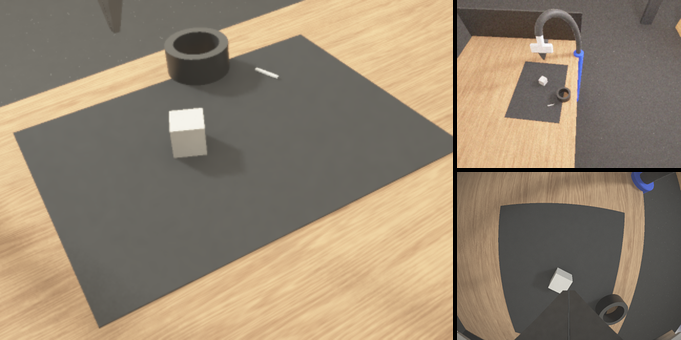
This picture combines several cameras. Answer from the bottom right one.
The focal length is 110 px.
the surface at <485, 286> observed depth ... 31 centimeters
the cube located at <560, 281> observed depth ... 25 centimeters
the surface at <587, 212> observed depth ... 27 centimeters
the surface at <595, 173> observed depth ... 24 centimeters
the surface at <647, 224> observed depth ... 107 centimeters
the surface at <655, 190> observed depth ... 96 centimeters
